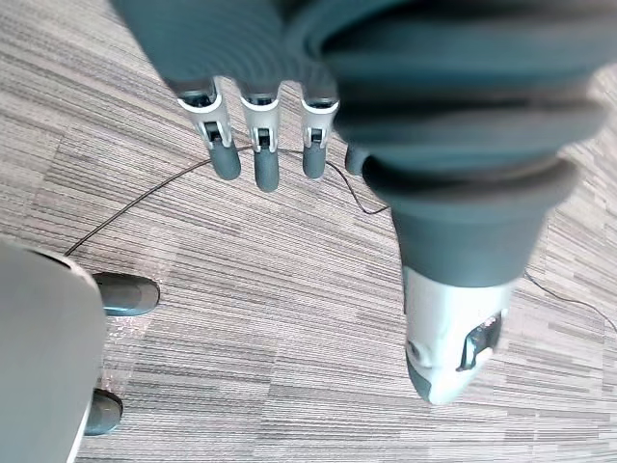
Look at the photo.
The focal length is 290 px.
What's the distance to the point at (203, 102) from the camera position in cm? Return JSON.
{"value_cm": 12.7}
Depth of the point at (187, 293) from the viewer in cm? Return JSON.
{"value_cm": 56.6}
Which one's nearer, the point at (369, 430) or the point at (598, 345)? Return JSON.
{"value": "point at (369, 430)"}
